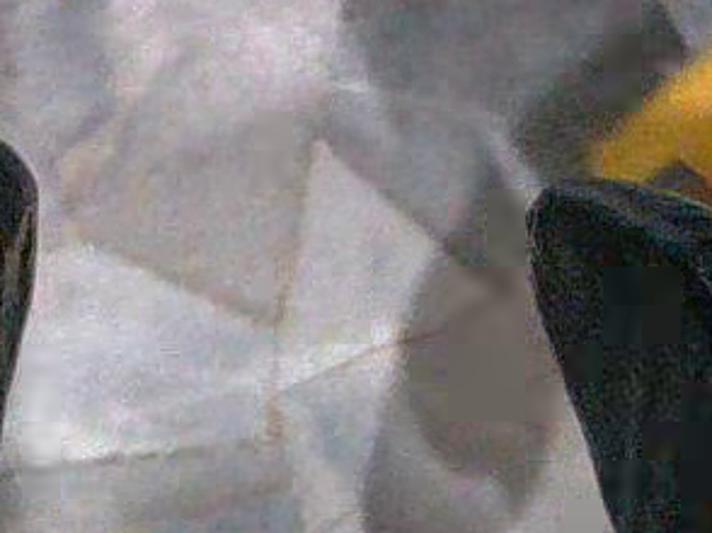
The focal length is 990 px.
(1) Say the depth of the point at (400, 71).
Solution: 749 mm
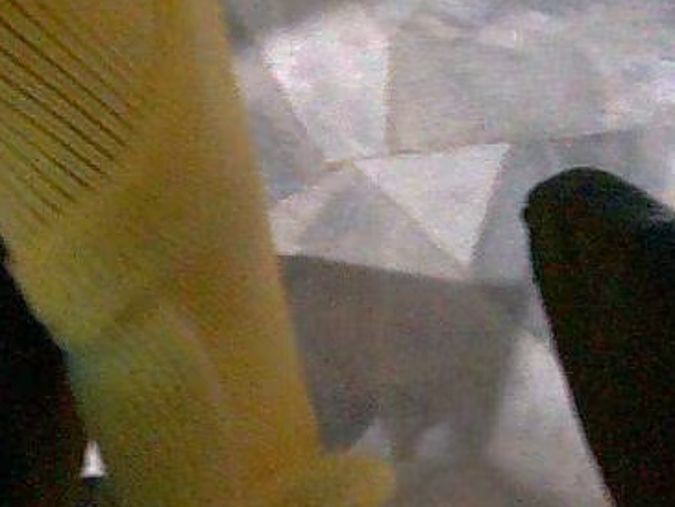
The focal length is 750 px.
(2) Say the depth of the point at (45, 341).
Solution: 62 mm
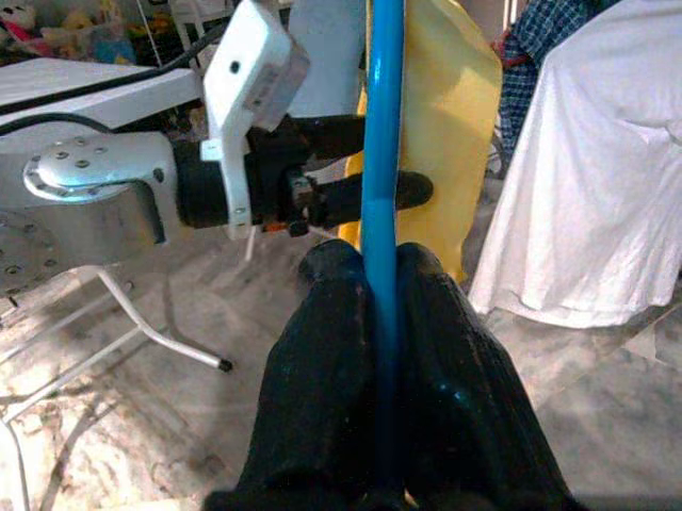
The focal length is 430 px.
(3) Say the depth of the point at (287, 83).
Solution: 184 mm
